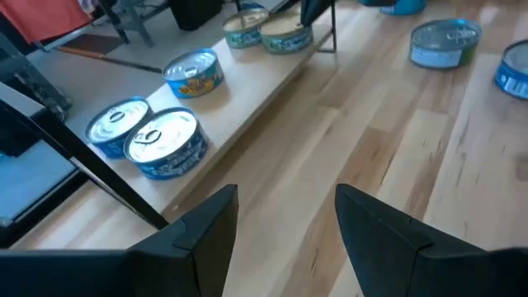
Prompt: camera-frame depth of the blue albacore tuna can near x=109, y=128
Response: 12.9 in

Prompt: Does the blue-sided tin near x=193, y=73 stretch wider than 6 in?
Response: no

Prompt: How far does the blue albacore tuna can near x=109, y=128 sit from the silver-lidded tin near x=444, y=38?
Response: 18.2 in

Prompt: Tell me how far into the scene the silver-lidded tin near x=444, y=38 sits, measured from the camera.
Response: 14.5 in

